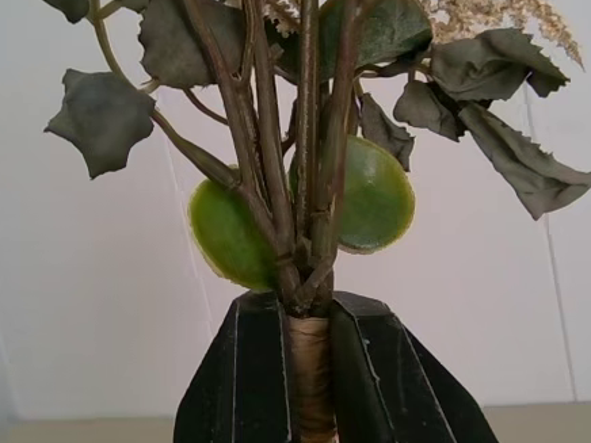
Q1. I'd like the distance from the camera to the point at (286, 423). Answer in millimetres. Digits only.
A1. 60

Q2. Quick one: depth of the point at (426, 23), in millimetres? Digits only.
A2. 112

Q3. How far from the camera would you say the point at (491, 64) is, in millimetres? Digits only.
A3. 121

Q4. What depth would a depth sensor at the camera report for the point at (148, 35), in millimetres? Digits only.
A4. 101

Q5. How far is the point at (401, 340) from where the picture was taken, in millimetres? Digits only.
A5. 75

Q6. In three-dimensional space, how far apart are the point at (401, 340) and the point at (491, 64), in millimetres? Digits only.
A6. 74

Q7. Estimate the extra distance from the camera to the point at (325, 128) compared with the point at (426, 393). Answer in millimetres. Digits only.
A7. 32

